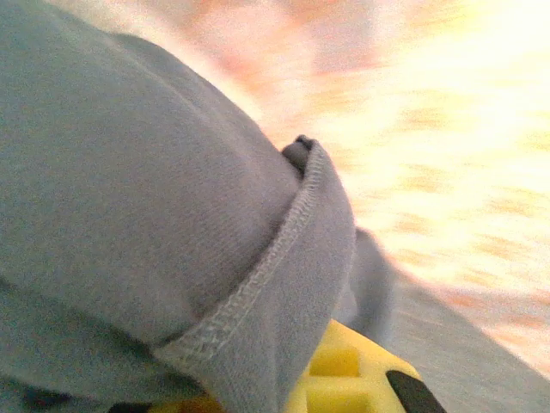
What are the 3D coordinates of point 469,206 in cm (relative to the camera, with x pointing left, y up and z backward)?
(-22.3, 0.0, -37.6)

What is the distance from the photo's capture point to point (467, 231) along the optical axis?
1.352 ft

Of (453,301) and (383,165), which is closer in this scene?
(383,165)

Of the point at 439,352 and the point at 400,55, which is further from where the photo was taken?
the point at 439,352

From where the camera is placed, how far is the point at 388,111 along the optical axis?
0.318 meters

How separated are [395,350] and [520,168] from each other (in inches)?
12.65

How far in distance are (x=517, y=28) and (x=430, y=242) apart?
0.298 m

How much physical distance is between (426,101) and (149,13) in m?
0.263

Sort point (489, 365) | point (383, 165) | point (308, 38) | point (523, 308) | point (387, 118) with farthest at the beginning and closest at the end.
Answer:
1. point (489, 365)
2. point (523, 308)
3. point (383, 165)
4. point (387, 118)
5. point (308, 38)

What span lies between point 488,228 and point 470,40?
0.239 metres

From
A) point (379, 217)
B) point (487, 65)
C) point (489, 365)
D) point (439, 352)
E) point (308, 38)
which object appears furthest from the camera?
point (489, 365)

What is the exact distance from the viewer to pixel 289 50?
1.013 ft

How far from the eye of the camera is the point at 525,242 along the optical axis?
385 mm

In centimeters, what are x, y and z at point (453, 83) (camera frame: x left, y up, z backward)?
(-14.7, 9.9, -27.0)

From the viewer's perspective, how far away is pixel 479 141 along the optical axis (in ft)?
0.995

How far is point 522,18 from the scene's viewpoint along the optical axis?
0.216 meters

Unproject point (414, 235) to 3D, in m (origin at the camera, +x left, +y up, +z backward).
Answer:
(-0.199, -0.039, -0.465)

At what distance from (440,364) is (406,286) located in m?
0.140

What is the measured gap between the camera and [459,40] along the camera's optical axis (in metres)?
0.242

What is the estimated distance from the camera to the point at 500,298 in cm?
51.0

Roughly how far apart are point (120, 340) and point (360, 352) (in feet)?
0.157

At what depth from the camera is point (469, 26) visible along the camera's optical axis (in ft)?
0.761

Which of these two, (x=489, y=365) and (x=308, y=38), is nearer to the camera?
(x=308, y=38)
